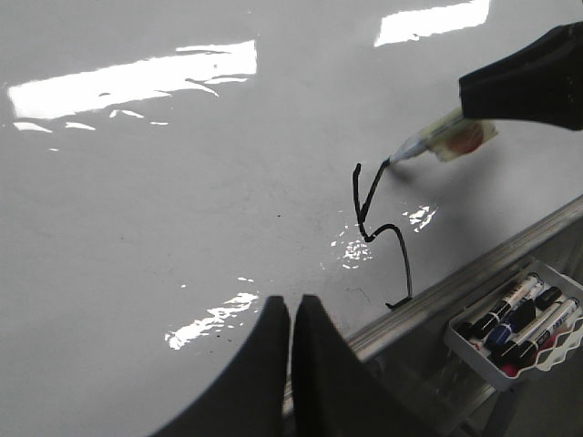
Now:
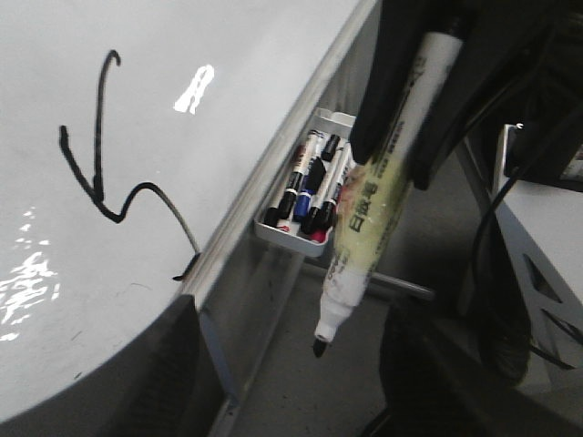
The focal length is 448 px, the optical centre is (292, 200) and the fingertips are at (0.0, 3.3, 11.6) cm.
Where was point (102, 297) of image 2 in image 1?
[338, 284]
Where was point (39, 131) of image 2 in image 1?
[346, 160]
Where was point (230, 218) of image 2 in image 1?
[444, 285]
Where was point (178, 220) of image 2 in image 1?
[405, 264]
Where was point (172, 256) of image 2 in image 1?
[391, 286]
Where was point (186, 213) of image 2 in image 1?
[412, 262]
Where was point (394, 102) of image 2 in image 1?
out of view
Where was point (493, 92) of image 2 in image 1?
out of view
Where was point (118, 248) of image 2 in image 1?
[360, 258]
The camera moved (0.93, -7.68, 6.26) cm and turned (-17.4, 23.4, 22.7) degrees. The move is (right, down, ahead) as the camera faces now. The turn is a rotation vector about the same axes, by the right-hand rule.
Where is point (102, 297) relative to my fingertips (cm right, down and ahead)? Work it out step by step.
Match in image 1: (338, 284)
Lens distortion: small
Corrected for the turn = (338, 284) rotated by (17.4, -23.4, -22.7) degrees = (157, 161)
Shift in y = 161 − 297 = -136 px
Pixels from centre = 161 − 200 = -39 px
Depth = (focal length × move down − pixels from centre × move ahead) / shift = (448 × (-7.68) − (-39) × 6.26) / (-136) = (-3440.64 − (-244.14)) / (-136) = -3196.5 / (-136) = 23.5 cm
Right of the camera ≈ -9.8 cm
Down from the camera ≈ 5.0 cm
Offset = (right, down, depth) − fingertips = (-9.8, 5.0, 23.5) − (0.0, 3.3, 11.6) = (-9.8, 1.7, 11.9) cm
Between the fingers? no
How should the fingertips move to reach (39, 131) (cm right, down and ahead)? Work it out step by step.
Match in image 1: (346, 160)
Lens distortion: small
Corrected for the turn = (346, 160) rotated by (17.4, -23.4, -22.7) degrees = (107, 30)
Shift in y = 30 − 131 = -101 px
Pixels from centre = 30 − 200 = -170 px
Depth = (focal length × move down − pixels from centre × move ahead) / shift = (448 × (-7.68) − (-170) × 6.26) / (-101) = (-3440.64 − (-1064.2)) / (-101) = -2376.44 / (-101) = 23.5 cm
Right of the camera ≈ -13.0 cm
Down from the camera ≈ -3.6 cm
Offset = (right, down, depth) − fingertips = (-13.0, -3.6, 23.5) − (0.0, 3.3, 11.6) = (-13.0, -6.9, 11.9) cm
Between the fingers? no
